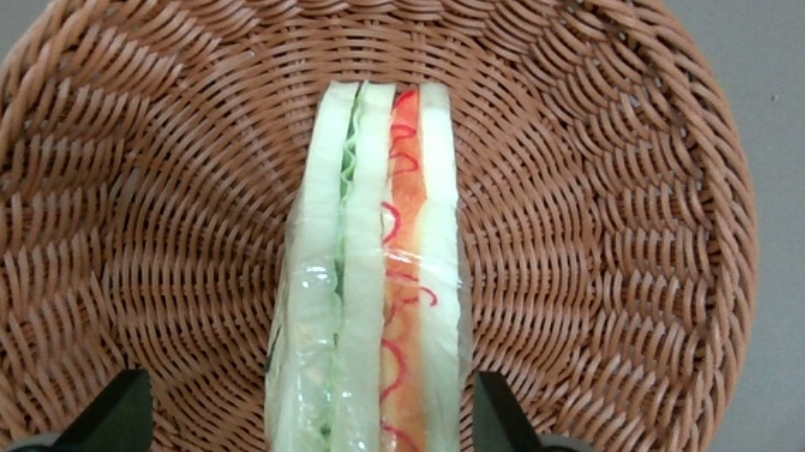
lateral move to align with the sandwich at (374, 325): right by 0.7 in
